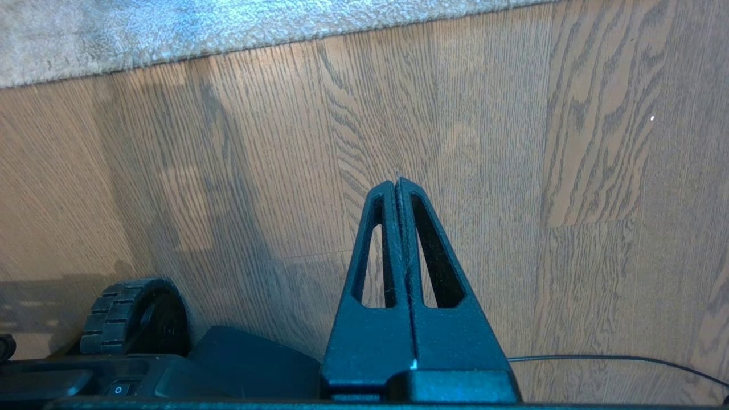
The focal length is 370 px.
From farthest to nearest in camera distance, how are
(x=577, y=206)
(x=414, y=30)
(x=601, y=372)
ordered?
(x=601, y=372) > (x=577, y=206) > (x=414, y=30)

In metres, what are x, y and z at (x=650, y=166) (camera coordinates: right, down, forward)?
(0.348, -0.051, 0.446)

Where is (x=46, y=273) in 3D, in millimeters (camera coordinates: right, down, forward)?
(-468, 96, 534)

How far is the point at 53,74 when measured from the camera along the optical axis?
40.8 centimetres

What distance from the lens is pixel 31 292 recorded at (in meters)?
0.549

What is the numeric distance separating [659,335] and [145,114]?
0.777 m

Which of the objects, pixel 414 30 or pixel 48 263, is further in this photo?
pixel 48 263

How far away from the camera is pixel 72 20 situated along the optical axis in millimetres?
385

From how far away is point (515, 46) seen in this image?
15.47 inches

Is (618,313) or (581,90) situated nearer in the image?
(581,90)

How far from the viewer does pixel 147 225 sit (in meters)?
0.498

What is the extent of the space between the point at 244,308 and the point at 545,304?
0.444m

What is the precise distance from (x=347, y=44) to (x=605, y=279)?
46.5cm

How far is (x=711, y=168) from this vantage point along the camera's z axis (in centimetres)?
44.7

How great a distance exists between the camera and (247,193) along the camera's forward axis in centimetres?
47.5

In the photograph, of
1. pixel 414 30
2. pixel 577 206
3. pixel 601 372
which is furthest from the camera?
pixel 601 372

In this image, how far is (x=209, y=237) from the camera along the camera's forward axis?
0.504 metres

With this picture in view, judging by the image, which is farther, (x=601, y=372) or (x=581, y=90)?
(x=601, y=372)

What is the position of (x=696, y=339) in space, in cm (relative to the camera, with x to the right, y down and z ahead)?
(49.9, 19.7, 55.1)

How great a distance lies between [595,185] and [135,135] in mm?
571

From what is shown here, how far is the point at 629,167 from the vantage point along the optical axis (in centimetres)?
44.6

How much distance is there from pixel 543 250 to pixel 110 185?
22.78 inches

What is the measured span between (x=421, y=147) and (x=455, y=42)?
0.394ft
